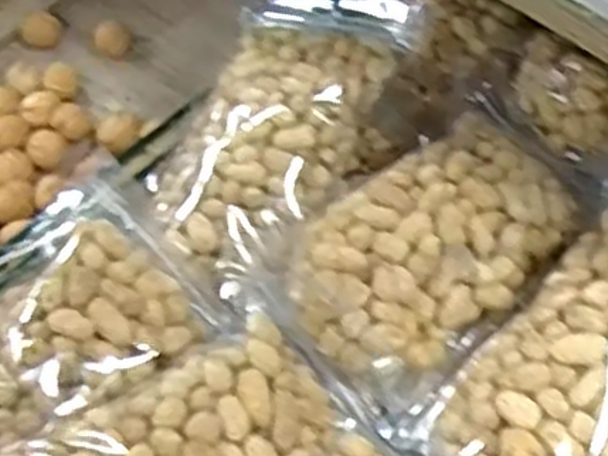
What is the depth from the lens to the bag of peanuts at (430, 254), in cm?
56.4
